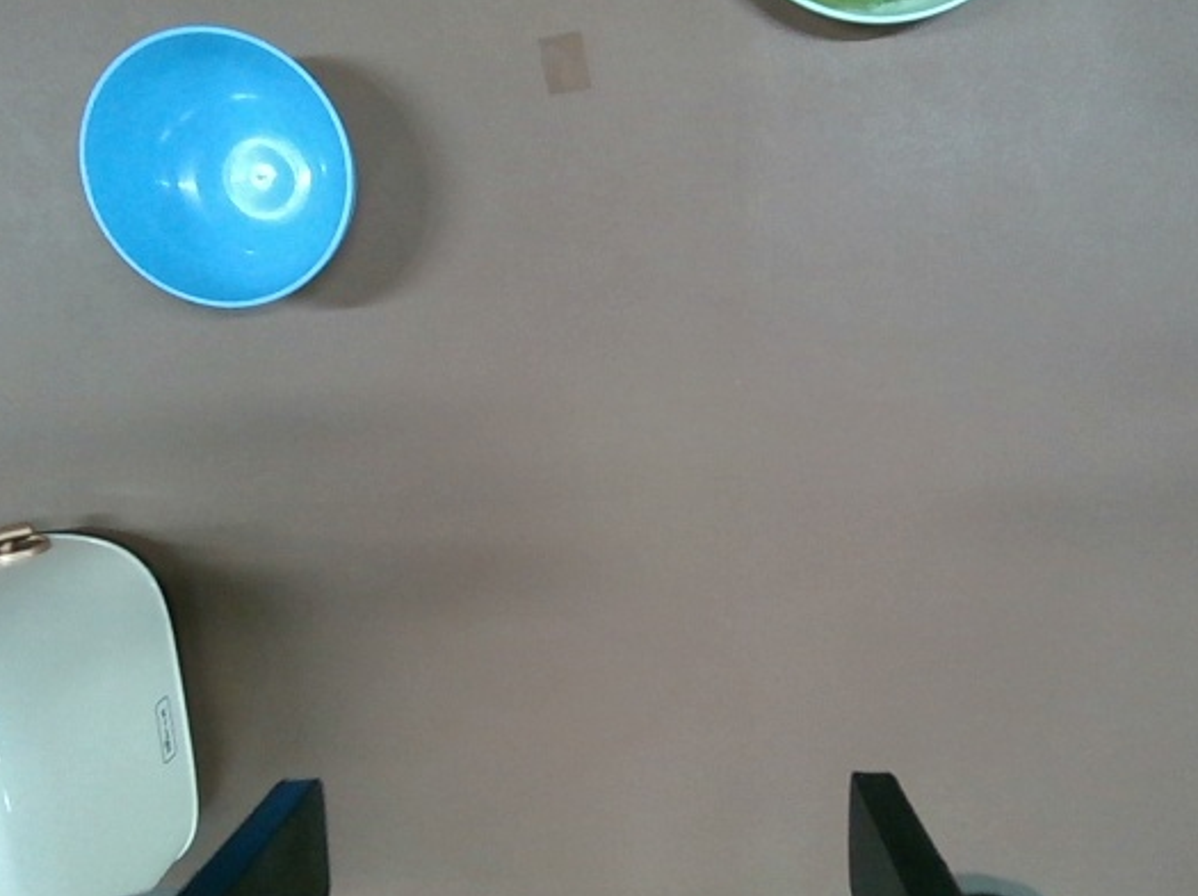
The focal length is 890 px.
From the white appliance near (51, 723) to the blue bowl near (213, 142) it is 0.312 meters.
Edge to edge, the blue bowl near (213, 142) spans 0.134 meters.
